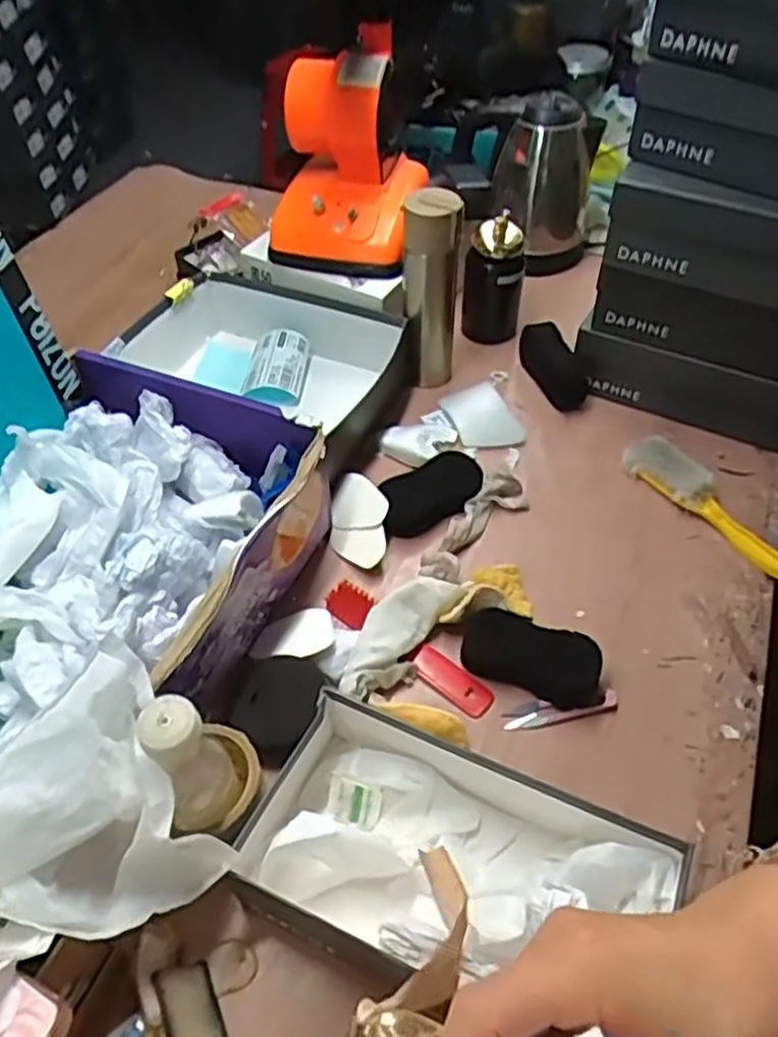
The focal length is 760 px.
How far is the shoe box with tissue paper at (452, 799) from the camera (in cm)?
55.8
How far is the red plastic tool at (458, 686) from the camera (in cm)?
70.6
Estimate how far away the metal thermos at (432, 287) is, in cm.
91.0
